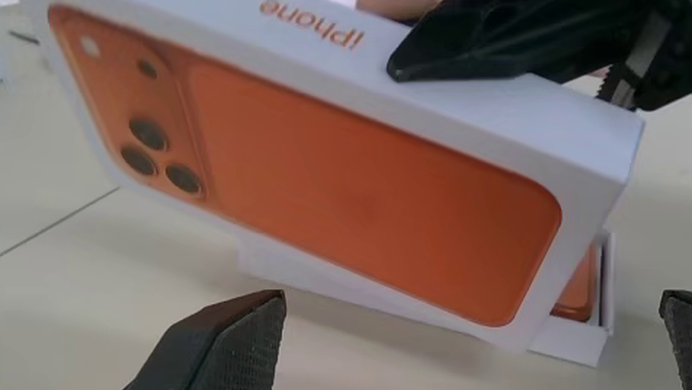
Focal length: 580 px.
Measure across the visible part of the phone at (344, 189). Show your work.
True size ~ 15.6 cm
Endpoints: (81, 88), (539, 265)
Size in the image = sqrt((539 - 81)**2 + (265 - 88)**2) = 491 px
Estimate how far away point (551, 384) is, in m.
0.235
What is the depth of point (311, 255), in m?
0.204
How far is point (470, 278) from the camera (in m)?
0.181
